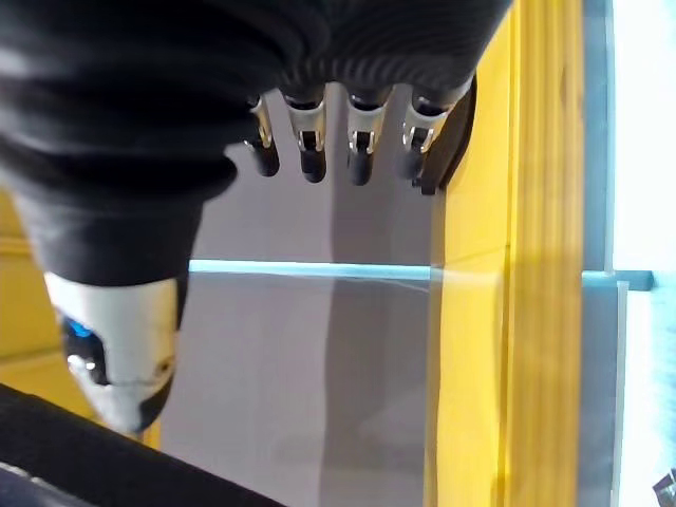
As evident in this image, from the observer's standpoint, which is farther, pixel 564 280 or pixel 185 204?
pixel 564 280

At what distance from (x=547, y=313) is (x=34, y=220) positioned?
1.097 ft

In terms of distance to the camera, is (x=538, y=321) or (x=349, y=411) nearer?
(x=538, y=321)

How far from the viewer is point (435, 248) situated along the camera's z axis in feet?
1.862

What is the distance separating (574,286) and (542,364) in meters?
0.071

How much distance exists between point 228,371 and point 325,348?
22.4cm

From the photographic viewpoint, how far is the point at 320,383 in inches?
27.81

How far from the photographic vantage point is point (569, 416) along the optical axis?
0.910ft

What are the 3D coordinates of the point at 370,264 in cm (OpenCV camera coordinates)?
(9.8, -0.9, 67.8)

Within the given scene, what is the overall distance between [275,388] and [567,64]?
0.690 meters

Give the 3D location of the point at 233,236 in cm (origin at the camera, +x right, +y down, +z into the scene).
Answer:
(-19.1, -7.2, 72.4)

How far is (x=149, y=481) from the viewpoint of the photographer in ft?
0.441

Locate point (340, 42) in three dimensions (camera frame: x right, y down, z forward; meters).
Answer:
(0.004, -0.043, 0.064)

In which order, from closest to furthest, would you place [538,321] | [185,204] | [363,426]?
1. [185,204]
2. [538,321]
3. [363,426]

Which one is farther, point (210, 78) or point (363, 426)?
point (363, 426)

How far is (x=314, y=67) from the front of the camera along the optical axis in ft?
0.223

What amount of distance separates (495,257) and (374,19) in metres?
0.297

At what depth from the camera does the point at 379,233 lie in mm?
672

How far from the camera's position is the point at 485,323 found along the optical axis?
0.330 meters

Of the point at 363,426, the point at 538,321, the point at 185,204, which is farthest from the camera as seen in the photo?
the point at 363,426

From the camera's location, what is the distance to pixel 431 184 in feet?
1.665

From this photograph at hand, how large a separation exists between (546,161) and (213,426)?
0.766m

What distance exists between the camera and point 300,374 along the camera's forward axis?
2.340ft
